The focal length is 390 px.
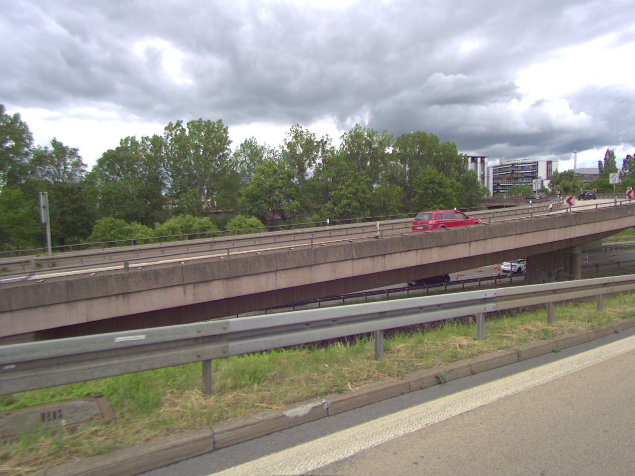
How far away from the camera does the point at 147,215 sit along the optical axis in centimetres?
6604

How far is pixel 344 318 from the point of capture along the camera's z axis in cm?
2352

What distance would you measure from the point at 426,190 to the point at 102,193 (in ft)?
174

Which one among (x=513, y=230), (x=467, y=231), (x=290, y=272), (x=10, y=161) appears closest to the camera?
(x=290, y=272)

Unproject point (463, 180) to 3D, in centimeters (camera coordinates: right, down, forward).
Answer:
(2813, -1060, 7609)

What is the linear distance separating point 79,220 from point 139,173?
43.1ft

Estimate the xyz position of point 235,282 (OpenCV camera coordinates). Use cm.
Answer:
(-263, 138, 1248)

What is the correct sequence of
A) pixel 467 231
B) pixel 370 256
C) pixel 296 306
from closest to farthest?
1. pixel 370 256
2. pixel 467 231
3. pixel 296 306

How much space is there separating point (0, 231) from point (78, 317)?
46.6m

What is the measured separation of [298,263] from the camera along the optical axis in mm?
13420

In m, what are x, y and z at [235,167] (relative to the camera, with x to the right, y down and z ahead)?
(-15.53, -12.82, 73.77)

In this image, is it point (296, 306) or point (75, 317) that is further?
point (296, 306)

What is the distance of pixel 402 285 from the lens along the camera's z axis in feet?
104

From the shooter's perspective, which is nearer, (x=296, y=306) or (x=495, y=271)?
(x=296, y=306)

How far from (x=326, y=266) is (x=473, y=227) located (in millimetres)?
7376

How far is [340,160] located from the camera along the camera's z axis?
7236cm

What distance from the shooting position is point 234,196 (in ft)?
229

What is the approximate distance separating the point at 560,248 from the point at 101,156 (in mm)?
60482

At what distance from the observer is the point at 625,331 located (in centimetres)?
658

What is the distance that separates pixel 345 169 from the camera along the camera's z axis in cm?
7450

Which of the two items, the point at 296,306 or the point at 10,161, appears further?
the point at 10,161

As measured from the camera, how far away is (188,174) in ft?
210

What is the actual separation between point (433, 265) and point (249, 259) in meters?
12.7
